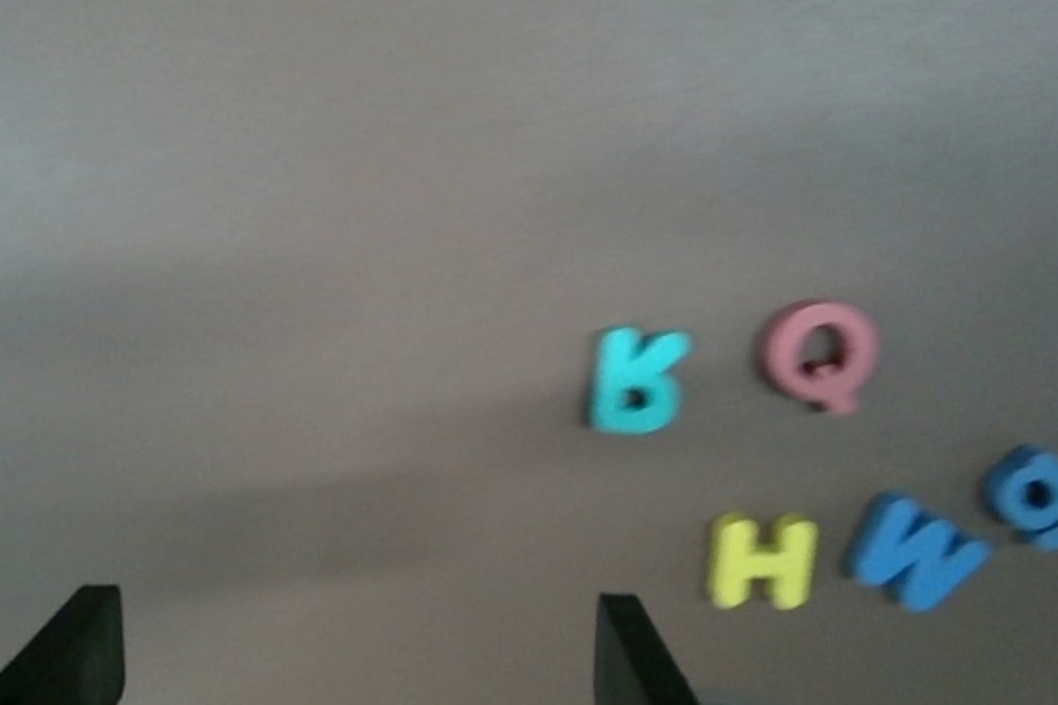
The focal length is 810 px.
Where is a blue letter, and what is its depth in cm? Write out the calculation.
Location: (909, 548)
Edge pixels: (862, 527), (959, 583)
Size in the image = sqrt((959 - 862)^2 + (583 - 527)^2) = 112 px
Real size: about 3.7 cm
Depth = focal length * real size / size in the image = 810 * 3.7 / 112 = 26.8 cm
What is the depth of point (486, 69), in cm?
24.6
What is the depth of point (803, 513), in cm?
27.2
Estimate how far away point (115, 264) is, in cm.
26.0
